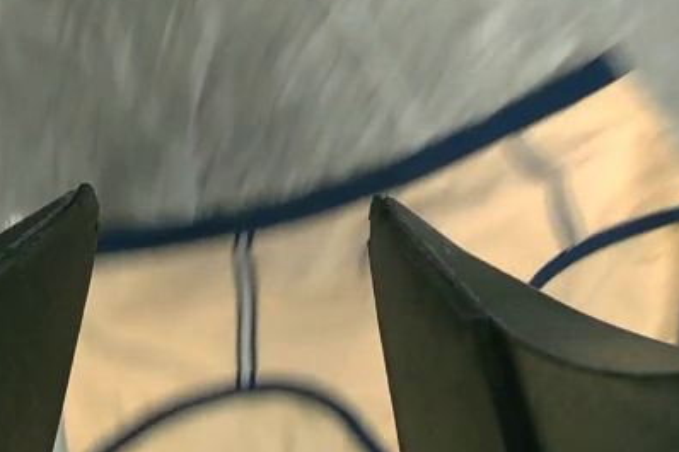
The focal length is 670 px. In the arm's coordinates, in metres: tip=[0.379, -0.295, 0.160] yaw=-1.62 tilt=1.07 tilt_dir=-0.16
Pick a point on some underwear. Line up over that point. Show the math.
Underwear: at (229, 410)
Going straight down, the gripper lands at: (177, 224)
Offset right in the image: about 0.025 m
Offset up in the image: about -0.078 m
Image right, in the arm's axes = (cos(yaw), sin(yaw)) = (cos(-1.62), sin(-1.62)) = (-0.049, -0.999)
Image up, in the arm's axes = (-sin(yaw), cos(yaw)) = (0.999, -0.049)
Move = offset right * image right + offset up * image up = 0.025 * (-0.049, -0.999) + (-0.078) * (0.999, -0.049) = (-0.079, -0.021) m
New position = tip + move = (0.379, -0.295) + (-0.079, -0.021) = (0.300, -0.316) m
Distance to move = sqrt((-0.079)^2 + (-0.021)^2) = 0.082 m
Lined up already (within 0.02 m)? 0.082 >= 0.02, so no
